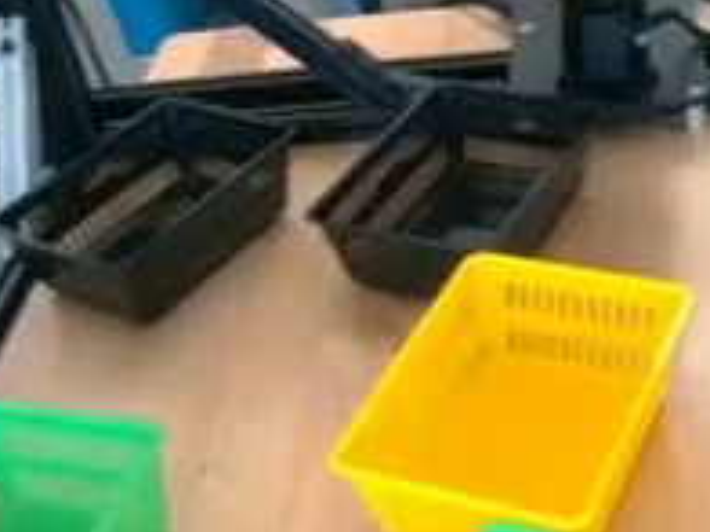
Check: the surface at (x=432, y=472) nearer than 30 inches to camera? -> Yes
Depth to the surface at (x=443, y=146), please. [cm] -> It's 74.4 centimetres away.
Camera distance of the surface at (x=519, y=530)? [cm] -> Approximately 43.3 centimetres.
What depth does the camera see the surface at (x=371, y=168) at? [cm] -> Maybe 68.8 centimetres.
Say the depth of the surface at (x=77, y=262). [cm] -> Looks like 66.9 centimetres.
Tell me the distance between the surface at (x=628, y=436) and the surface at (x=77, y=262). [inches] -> I'd say 13.2 inches.
